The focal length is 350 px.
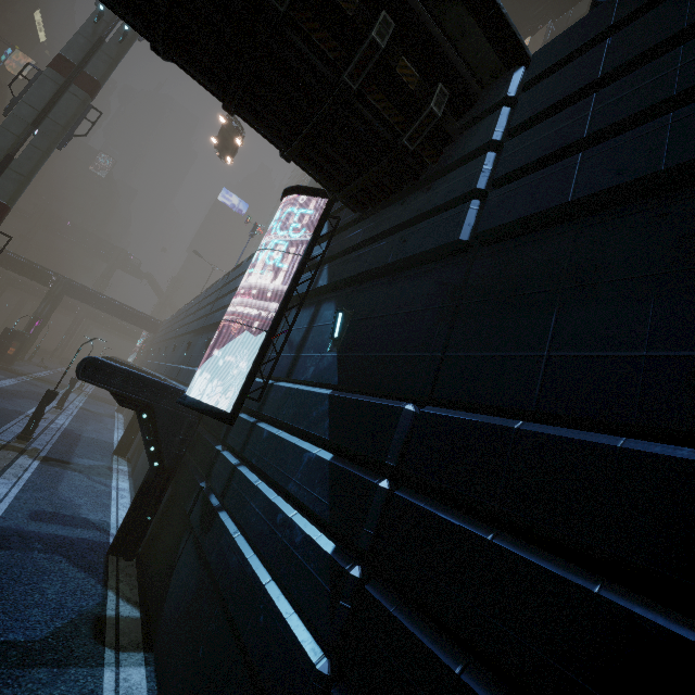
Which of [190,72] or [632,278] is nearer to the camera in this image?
[632,278]

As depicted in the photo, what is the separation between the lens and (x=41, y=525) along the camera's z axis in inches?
396

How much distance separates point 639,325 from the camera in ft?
9.37

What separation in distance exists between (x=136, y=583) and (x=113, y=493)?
6.71 m

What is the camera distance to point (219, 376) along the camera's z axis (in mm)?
10062

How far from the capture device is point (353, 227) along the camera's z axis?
325 inches

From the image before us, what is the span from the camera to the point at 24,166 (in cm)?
1845

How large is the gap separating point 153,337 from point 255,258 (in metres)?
44.9

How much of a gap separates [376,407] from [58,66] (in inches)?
1079

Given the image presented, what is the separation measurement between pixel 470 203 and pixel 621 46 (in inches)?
89.4

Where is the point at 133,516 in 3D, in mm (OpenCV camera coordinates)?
(-6288, 4950, 10188)

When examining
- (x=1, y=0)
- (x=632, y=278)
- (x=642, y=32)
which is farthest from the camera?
(x=1, y=0)

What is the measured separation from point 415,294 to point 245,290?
35.6 ft

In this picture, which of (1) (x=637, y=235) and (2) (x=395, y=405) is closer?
(1) (x=637, y=235)

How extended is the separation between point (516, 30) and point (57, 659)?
43.0 ft

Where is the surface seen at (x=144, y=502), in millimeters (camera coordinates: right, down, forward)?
(-6033, 4610, 10352)

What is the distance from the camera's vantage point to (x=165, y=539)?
371 inches

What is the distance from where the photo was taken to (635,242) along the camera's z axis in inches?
125

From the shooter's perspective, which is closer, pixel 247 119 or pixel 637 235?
pixel 637 235

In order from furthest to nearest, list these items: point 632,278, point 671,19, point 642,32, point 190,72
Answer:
point 190,72 → point 642,32 → point 671,19 → point 632,278

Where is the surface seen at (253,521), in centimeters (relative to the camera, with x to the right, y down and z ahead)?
(-157, 291, 581)

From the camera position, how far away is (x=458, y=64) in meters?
5.88

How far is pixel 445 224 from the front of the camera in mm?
5305
